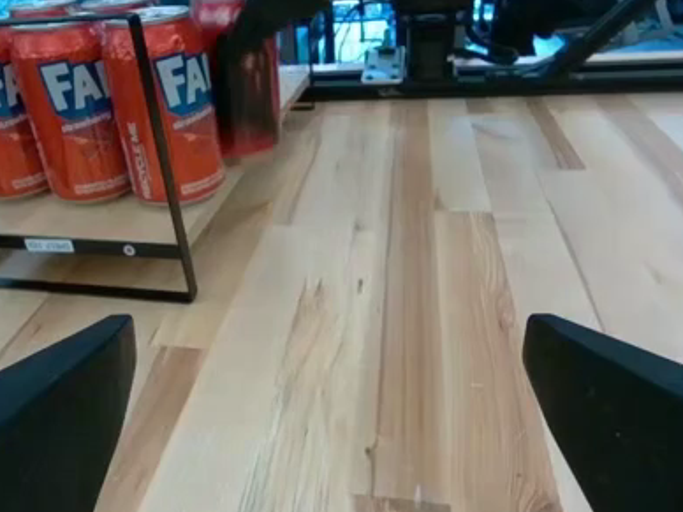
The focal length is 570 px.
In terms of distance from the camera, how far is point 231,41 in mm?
382

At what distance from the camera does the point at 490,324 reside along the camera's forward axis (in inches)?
14.18

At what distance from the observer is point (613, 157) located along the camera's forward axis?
573 millimetres

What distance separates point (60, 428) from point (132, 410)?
0.247 metres

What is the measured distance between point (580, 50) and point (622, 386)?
0.749m

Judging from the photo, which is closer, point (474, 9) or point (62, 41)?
point (62, 41)

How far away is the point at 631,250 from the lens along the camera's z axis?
429mm

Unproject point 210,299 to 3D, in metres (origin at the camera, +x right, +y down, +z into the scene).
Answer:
(-0.091, 0.030, 0.387)

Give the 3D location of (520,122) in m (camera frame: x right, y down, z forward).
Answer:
(0.200, -0.152, 0.667)

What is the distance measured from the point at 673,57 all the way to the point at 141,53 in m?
0.759

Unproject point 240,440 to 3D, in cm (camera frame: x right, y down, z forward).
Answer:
(-5.1, 9.3, 28.4)

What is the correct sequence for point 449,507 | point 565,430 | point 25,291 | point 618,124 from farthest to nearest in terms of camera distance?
point 618,124 → point 25,291 → point 449,507 → point 565,430

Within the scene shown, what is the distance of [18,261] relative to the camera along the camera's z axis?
16.80 inches

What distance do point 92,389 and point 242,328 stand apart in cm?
28.1

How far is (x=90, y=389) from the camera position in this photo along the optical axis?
0.083 m

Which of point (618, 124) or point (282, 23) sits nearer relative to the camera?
point (282, 23)

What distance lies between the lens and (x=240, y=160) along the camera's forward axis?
46.4cm

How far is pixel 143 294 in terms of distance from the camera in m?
0.388

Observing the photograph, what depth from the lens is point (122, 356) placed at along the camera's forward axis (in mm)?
95

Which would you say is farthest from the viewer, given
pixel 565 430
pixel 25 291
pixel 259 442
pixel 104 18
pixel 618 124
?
pixel 618 124

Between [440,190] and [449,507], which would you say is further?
[440,190]

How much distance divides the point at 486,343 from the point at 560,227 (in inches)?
6.31

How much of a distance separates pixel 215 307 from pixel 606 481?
0.316 meters
